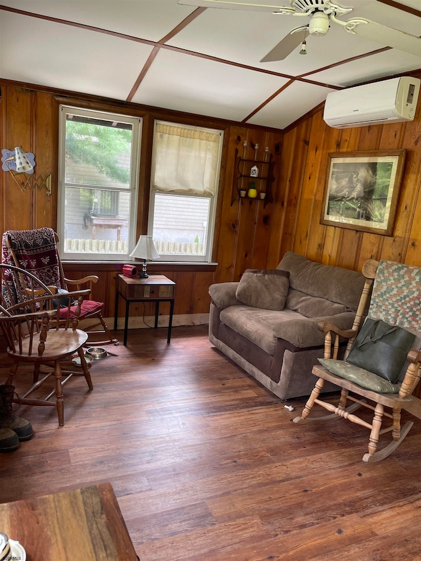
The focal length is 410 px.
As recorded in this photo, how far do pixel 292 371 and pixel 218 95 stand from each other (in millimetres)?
2648

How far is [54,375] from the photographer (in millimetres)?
2641

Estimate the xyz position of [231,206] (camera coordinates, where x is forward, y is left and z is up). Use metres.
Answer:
(4.68, -0.23, 0.83)

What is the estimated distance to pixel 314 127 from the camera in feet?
14.0

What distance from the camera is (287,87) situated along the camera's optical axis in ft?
12.5

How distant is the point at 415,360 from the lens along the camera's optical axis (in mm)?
2463

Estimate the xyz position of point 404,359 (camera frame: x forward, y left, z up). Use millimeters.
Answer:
(2707, -1268, -515)

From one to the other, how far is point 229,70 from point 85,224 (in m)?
1.98

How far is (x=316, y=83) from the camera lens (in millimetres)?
3680

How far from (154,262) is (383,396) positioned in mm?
2712

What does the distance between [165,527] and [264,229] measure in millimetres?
3611

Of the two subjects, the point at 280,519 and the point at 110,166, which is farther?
the point at 110,166

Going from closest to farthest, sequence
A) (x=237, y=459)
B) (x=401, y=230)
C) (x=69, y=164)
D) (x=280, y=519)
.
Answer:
(x=280, y=519) < (x=237, y=459) < (x=401, y=230) < (x=69, y=164)

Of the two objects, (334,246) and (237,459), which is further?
(334,246)

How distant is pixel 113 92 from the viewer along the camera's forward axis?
151 inches

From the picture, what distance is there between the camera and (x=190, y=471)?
2.28 m

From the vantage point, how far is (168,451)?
243cm

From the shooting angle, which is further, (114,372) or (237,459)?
(114,372)

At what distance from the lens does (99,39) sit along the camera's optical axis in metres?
3.02

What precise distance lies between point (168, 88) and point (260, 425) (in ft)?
9.84

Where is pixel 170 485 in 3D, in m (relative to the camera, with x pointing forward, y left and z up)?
(2.16, 0.21, -1.07)

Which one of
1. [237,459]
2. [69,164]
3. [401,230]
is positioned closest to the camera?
[237,459]

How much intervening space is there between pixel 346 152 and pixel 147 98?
1948 millimetres
